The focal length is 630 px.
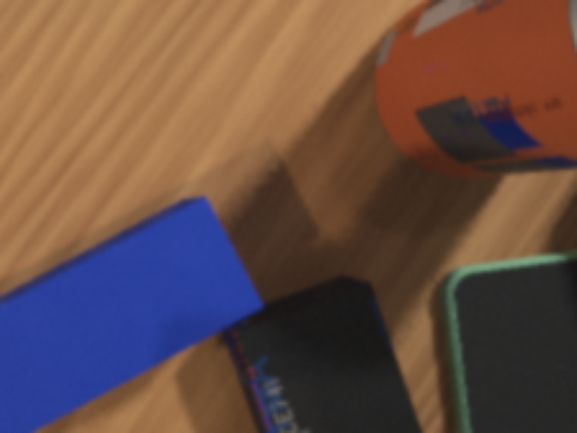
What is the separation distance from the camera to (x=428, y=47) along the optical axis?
23.0 cm

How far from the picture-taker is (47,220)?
0.232m

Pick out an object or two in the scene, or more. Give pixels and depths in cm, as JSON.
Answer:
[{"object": "box", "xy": [331, 405], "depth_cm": 24.1}, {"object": "block", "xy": [70, 336], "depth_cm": 19.0}]

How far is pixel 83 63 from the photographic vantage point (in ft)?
0.773

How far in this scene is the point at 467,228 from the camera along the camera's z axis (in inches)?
11.26

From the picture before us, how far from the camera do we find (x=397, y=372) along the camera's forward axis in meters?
0.249

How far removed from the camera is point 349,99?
270 mm

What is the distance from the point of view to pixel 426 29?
0.235 meters
